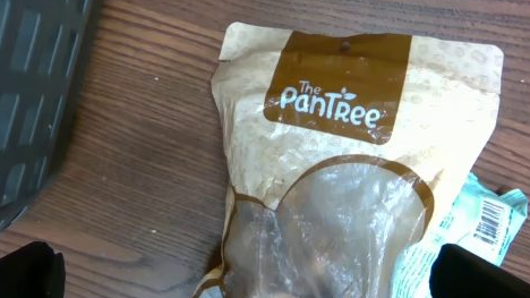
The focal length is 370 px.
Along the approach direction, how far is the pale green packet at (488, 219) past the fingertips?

10.1 centimeters

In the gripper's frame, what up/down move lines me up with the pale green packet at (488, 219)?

6.7 centimeters down

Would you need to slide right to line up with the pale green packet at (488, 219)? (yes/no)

yes

